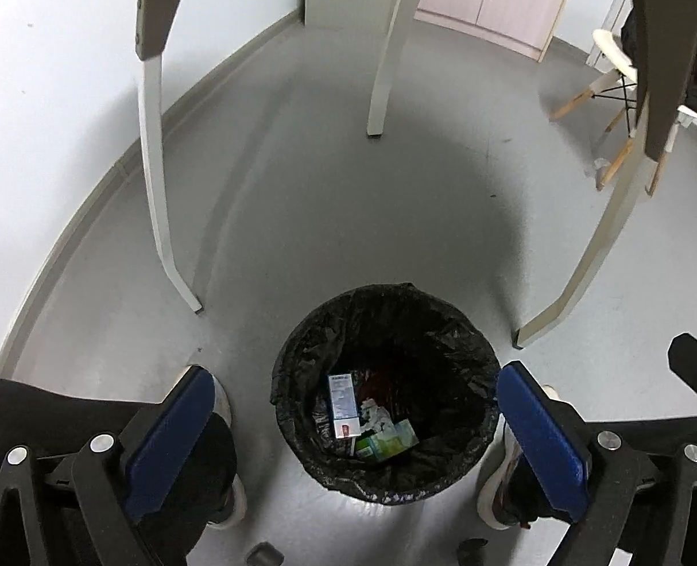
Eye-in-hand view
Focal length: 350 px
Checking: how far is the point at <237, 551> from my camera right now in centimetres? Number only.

45.9

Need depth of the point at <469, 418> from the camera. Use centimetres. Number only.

39.2

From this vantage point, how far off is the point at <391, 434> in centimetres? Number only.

53.0

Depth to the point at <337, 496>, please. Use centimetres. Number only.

52.6

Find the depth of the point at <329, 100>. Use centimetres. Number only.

101.5

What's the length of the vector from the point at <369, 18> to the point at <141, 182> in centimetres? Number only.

116.1

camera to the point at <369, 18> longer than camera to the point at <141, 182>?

yes

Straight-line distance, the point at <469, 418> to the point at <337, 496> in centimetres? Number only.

29.2

